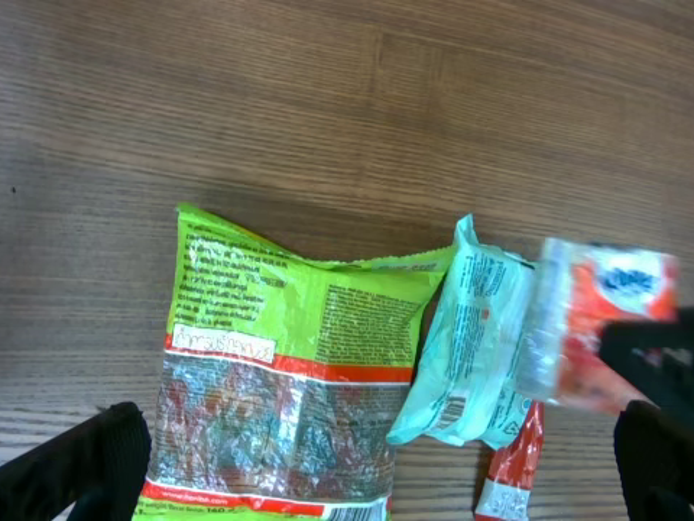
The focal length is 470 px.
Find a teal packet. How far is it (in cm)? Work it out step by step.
Pixel: (464, 405)
Edges: (451, 443), (513, 253)
Apparent size = √((513 - 451)² + (443 - 253)²) = 200 px
Real size ≈ 11.0 cm
Depth = focal length · real size / apparent size = 470 · 11.0 / 200 = 25.9 cm
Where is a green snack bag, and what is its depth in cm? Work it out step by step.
Pixel: (291, 339)
Edges: (163, 363), (404, 397)
Apparent size = √((404 - 163)² + (397 - 363)²) = 243 px
Real size ≈ 12.2 cm
Depth = focal length · real size / apparent size = 470 · 12.2 / 243 = 23.6 cm
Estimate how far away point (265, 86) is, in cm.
24.9
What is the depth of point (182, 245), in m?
0.223
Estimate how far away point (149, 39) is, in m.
0.233
